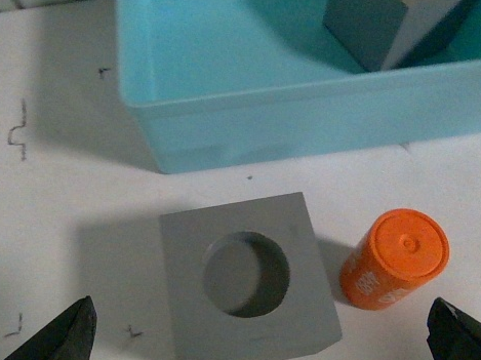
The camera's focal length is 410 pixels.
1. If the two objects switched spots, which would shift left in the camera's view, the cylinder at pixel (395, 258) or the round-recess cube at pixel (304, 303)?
the cylinder
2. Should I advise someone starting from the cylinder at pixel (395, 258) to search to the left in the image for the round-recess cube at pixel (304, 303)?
yes
